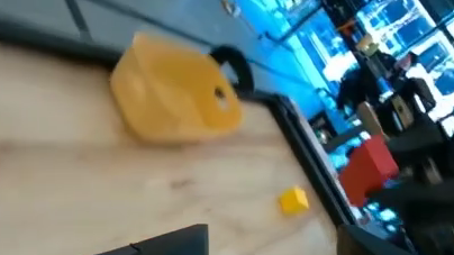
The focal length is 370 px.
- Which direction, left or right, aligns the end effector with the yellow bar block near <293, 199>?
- Easy: right.
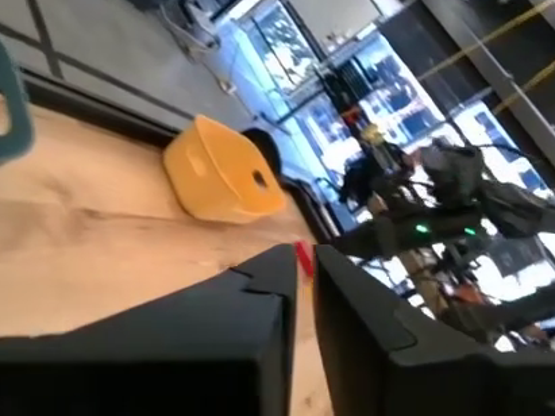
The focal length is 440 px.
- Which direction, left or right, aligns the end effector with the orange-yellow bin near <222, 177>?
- Easy: left.
